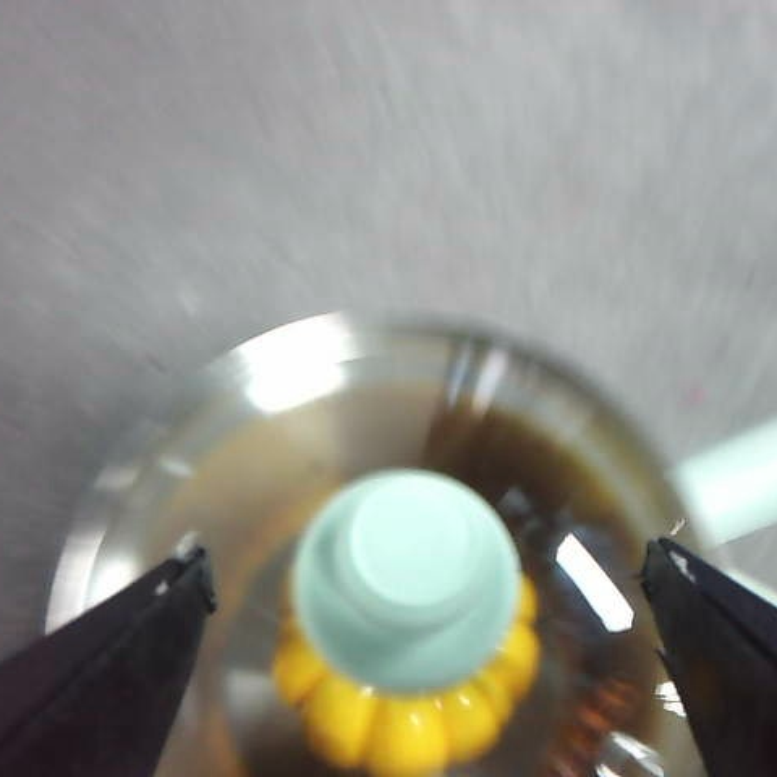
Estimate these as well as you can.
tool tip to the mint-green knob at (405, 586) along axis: 0.5 in
